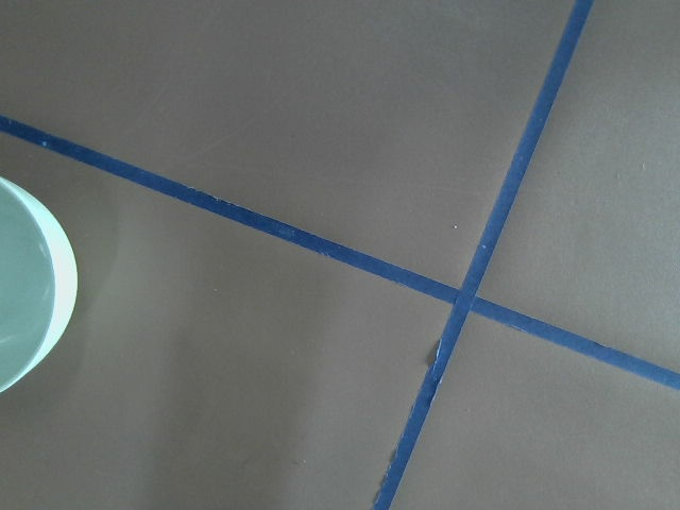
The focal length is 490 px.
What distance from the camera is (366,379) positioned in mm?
315

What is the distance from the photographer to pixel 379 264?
311 millimetres

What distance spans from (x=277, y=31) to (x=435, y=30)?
98 millimetres

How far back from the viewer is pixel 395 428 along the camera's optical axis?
0.32 m

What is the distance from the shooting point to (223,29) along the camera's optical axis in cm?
30.8

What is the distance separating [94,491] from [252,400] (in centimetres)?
12.5

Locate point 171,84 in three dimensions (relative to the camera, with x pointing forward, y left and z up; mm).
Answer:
(311, 108, 107)

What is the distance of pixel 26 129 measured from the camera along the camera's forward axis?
31.7cm

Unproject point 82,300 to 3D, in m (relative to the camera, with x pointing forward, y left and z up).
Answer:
(0.321, 0.169, -0.031)

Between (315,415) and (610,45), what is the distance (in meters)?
0.29

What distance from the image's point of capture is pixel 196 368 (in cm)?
31.9

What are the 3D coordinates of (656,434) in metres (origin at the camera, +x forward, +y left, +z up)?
(0.308, -0.198, -0.114)

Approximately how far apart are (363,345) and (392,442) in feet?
0.21

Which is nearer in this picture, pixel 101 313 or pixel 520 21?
pixel 520 21

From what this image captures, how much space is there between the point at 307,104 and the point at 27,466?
30.4cm

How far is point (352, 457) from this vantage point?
31.7 centimetres

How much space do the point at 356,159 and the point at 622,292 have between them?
18.5 cm

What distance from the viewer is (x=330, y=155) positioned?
0.31m

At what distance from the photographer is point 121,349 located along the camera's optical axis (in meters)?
0.32
